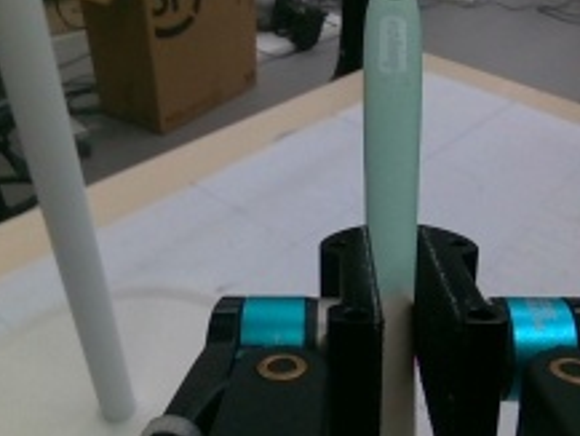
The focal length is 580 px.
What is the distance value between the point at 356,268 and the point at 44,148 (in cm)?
17.7

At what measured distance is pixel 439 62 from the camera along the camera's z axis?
34.47 inches

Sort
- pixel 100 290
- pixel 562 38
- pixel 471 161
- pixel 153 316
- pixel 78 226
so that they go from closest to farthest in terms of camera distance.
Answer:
pixel 78 226 → pixel 100 290 → pixel 153 316 → pixel 471 161 → pixel 562 38

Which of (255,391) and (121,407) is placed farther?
(121,407)

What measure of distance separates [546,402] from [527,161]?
1.917 feet

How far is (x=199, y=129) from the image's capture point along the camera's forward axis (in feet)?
6.723

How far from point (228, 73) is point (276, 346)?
219.0 cm

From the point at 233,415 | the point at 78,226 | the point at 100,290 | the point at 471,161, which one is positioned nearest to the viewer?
the point at 233,415

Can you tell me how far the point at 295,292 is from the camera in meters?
0.428

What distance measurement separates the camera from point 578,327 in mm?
76

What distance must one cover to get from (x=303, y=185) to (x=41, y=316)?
0.842 ft

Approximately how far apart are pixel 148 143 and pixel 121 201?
1482 millimetres

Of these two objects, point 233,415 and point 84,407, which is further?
point 84,407

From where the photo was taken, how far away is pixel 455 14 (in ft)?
11.011

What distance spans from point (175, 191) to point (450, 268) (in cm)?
46.9

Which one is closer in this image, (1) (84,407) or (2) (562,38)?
(1) (84,407)

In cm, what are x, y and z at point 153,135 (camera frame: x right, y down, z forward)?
(-45.2, -27.5, 200.4)

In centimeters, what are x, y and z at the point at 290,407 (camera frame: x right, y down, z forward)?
(0.0, 2.1, 6.2)

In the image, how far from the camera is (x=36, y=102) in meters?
0.218

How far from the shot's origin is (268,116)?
0.684 m

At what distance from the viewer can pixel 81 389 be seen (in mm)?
343

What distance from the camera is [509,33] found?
3125 mm

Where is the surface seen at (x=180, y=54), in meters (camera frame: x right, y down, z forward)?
(-0.350, -0.525, 1.940)
